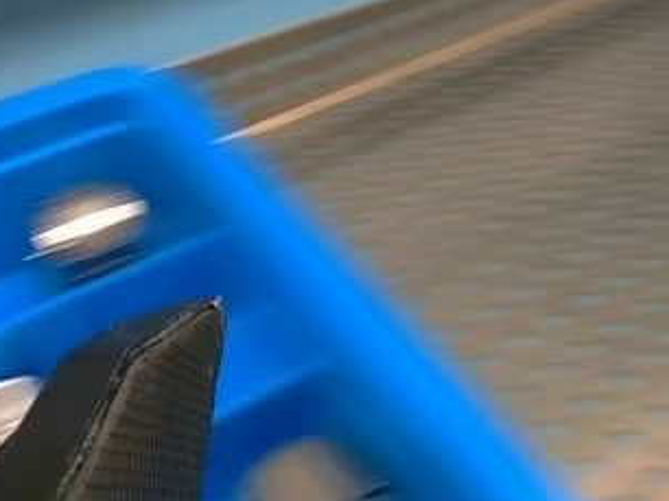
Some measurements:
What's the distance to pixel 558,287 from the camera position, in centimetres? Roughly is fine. Pixel 558,287 sits about 30 cm away.
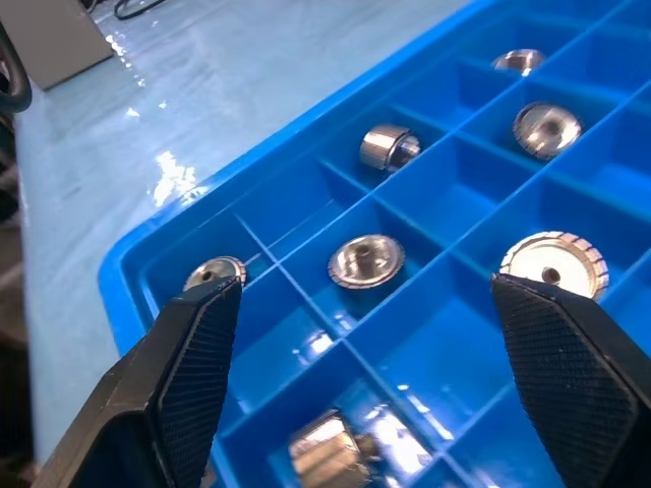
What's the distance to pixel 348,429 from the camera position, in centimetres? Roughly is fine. Pixel 348,429 sits about 15 cm away.
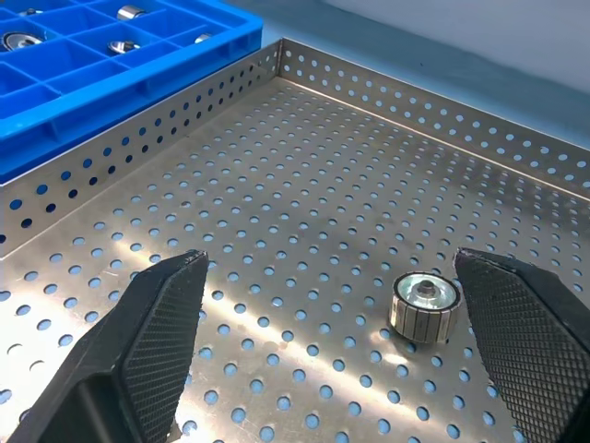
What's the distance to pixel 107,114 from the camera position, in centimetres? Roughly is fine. Pixel 107,114 sits about 27 cm away.
